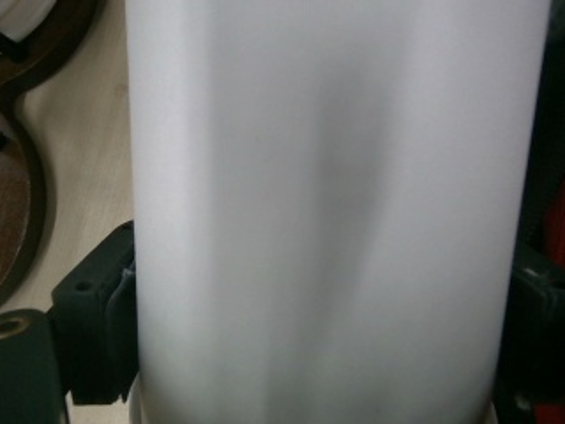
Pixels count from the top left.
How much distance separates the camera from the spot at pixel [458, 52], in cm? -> about 4.7 cm
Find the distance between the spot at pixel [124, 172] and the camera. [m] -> about 0.157 m
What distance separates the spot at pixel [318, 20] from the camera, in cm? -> about 4.6 cm
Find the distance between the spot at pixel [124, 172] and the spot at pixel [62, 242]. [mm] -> about 39 mm
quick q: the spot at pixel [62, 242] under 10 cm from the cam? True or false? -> false
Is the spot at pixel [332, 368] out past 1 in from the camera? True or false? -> true
